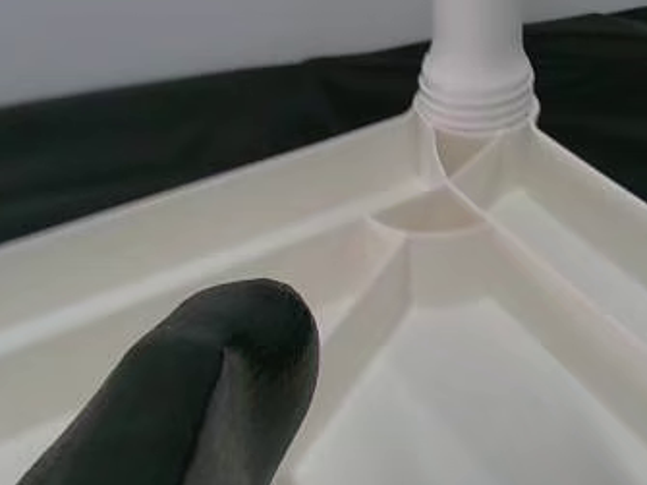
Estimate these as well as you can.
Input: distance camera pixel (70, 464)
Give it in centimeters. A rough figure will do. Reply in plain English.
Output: Relative to the camera, pixel (70, 464) sits at a depth of 7 cm.
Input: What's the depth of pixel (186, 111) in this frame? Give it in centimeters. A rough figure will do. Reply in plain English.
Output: From the viewpoint of this photo, pixel (186, 111) is 43 cm away.
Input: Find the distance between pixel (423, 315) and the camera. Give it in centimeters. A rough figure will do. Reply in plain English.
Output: Pixel (423, 315) has a depth from the camera of 32 cm.
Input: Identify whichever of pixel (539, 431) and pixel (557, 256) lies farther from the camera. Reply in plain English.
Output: In this photo, of pixel (539, 431) and pixel (557, 256), the more distant one is pixel (557, 256).
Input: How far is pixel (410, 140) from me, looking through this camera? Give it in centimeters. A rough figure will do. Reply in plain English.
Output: From the viewpoint of this photo, pixel (410, 140) is 34 cm away.
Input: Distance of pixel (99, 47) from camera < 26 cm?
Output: no
